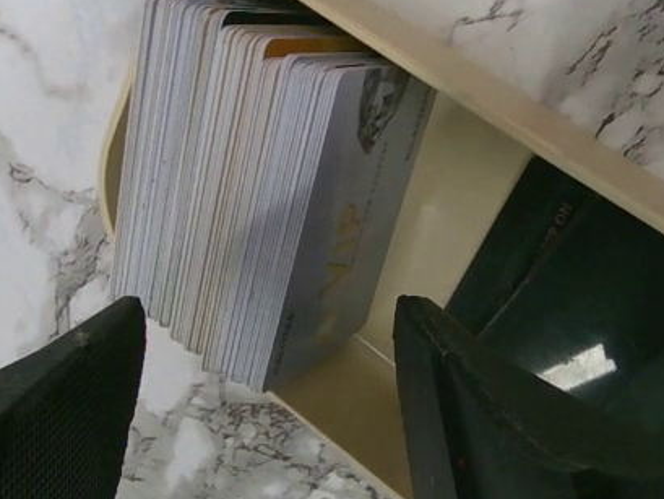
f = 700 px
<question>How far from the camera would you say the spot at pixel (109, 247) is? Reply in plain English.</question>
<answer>The distance between the camera and the spot at pixel (109, 247) comes out to 10.6 inches.</answer>
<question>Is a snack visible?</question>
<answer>no</answer>
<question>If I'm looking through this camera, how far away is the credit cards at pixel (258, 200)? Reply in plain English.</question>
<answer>In camera coordinates, the credit cards at pixel (258, 200) have a depth of 6.4 inches.</answer>
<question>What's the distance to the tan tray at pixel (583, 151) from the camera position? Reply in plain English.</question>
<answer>The picture puts the tan tray at pixel (583, 151) at a depth of 6.2 inches.</answer>
